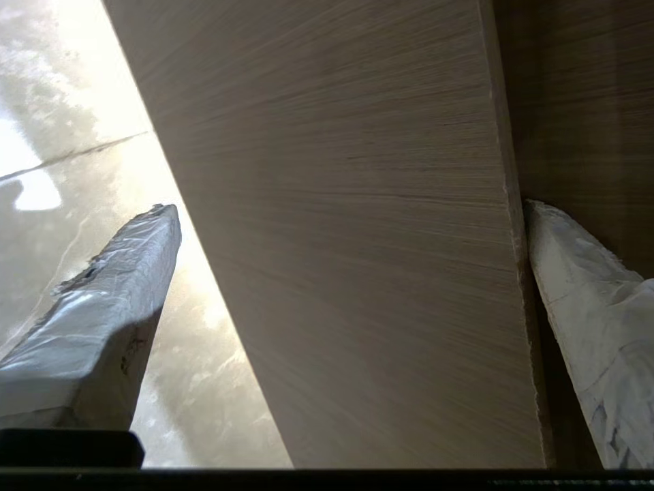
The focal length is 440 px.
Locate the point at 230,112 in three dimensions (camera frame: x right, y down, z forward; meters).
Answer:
(-0.043, -0.059, 0.195)

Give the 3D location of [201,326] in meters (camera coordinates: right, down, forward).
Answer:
(-0.157, 0.101, 0.546)

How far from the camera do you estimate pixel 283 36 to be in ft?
0.487

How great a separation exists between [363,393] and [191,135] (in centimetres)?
16.1

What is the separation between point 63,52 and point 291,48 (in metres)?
0.394

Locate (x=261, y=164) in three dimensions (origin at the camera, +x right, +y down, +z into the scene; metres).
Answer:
(-0.029, -0.036, 0.194)

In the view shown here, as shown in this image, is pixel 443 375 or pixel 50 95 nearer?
pixel 443 375

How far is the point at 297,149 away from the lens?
0.170m

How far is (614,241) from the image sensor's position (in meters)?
0.112

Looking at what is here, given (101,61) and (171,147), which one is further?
(101,61)

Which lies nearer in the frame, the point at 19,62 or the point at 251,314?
the point at 251,314

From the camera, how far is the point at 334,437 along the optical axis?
0.267 meters

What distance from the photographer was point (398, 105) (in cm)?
12.5

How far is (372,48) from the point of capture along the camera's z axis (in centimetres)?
12.3

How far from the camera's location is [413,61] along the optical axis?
115 millimetres

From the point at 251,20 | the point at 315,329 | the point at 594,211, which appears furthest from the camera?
the point at 315,329

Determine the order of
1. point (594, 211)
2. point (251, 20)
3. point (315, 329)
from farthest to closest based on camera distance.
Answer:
point (315, 329), point (251, 20), point (594, 211)

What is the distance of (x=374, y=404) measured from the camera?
0.696 feet

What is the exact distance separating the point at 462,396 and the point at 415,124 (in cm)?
9.9

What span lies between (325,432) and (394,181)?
0.193m

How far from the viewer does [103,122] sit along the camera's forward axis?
0.454 meters

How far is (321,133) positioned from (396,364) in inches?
3.84
